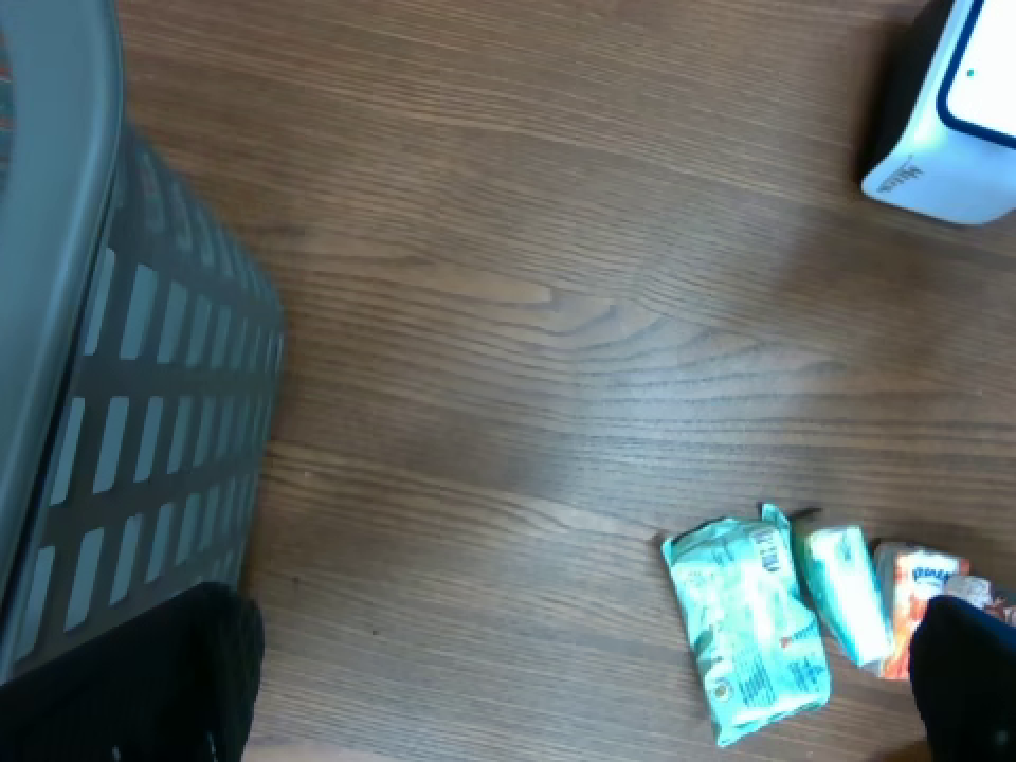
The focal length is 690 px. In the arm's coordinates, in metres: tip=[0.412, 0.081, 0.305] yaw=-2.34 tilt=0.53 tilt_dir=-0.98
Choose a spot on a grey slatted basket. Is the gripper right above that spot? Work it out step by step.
Grey slatted basket: pixel (32, 445)
Spot straight below the gripper: (514, 470)
Offset right in the picture ≈ -0.097 m
Offset up in the picture ≈ 0.023 m
Picture right, in the arm's axes = (cos(yaw), sin(yaw)) = (cos(-2.34), sin(-2.34)) = (-0.696, -0.718)
Picture up, in the arm's axes = (-sin(yaw), cos(yaw)) = (0.718, -0.696)
Move = offset right · picture right + offset up · picture up = -0.097 · (-0.696, -0.718) + 0.023 · (0.718, -0.696) = (0.084, 0.054) m
Goal = tip + move = (0.412, 0.081) + (0.084, 0.054) = (0.496, 0.135) m
Distance to move = √(0.084² + 0.054²) = 0.100 m
Lined up (within 0.02 m)? 0.100 ≥ 0.02, so no
